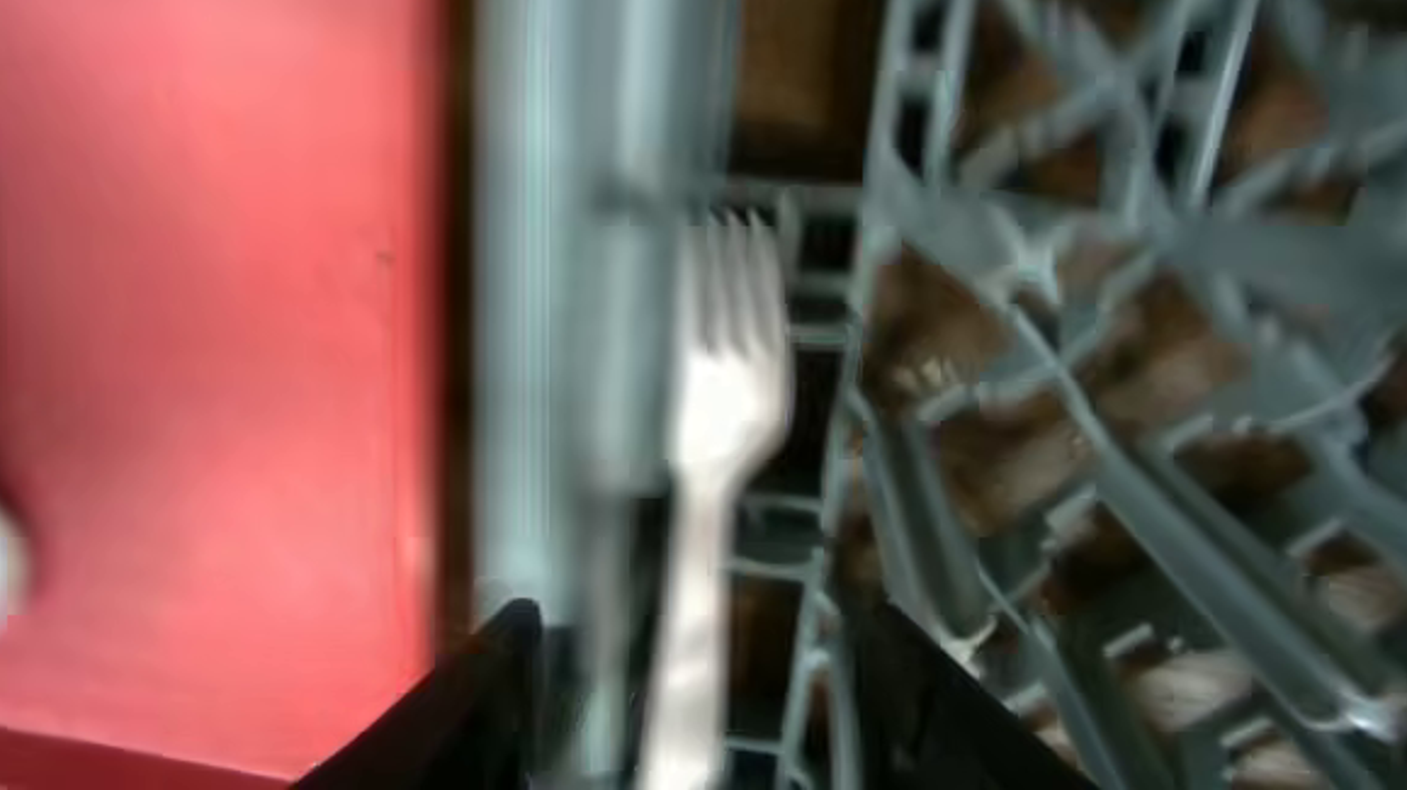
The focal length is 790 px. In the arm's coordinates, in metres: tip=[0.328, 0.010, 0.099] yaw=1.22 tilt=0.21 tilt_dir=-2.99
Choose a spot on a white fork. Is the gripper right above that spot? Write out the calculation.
White fork: pixel (720, 441)
Where the gripper would land: (731, 463)
Offset right in the picture ≈ -0.003 m
Offset up in the picture ≈ 0.004 m
Picture right, in the arm's axes = (cos(yaw), sin(yaw)) = (cos(1.22), sin(1.22)) = (0.344, 0.939)
Picture up, in the arm's axes = (-sin(yaw), cos(yaw)) = (-0.939, 0.344)
Move = offset right * picture right + offset up * picture up = -0.003 * (0.344, 0.939) + 0.004 * (-0.939, 0.344) = (-0.005, -0.001) m
New position = tip + move = (0.328, 0.010) + (-0.005, -0.001) = (0.323, 0.009) m
Length of the move = sqrt((-0.005)^2 + (-0.001)^2) = 0.005 m
Lined up (within 0.02 m)? 0.005 < 0.02, so yes
